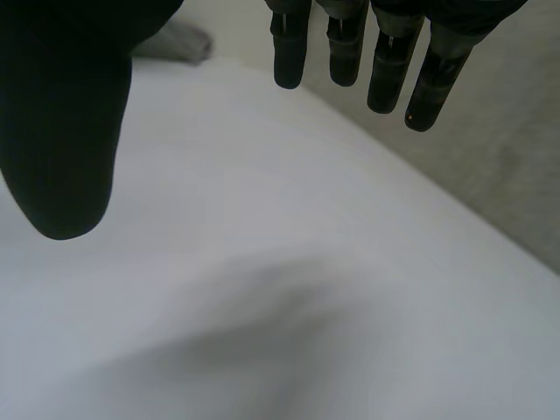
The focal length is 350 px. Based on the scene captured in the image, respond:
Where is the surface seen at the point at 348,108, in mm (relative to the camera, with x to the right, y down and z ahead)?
(169, -234, 814)

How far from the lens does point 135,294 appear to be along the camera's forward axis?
21.0 centimetres

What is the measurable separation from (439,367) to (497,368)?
2.61 inches

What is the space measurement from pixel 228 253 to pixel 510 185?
0.53 meters

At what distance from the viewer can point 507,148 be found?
22.67 inches

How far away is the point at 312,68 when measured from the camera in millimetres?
890

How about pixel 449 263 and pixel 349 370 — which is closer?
pixel 349 370

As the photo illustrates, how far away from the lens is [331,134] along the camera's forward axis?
2.132 feet

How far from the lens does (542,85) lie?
535 mm

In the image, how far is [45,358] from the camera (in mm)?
165

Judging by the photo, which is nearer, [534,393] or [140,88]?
[534,393]

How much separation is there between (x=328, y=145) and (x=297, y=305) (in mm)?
382

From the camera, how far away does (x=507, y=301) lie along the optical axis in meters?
0.39

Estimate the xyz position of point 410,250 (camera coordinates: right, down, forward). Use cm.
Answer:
(15.3, 5.0, 39.4)

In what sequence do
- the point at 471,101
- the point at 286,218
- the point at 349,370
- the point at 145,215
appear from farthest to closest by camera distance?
the point at 471,101
the point at 286,218
the point at 145,215
the point at 349,370

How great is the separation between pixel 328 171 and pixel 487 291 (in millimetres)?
243

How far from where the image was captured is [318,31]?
2.854ft
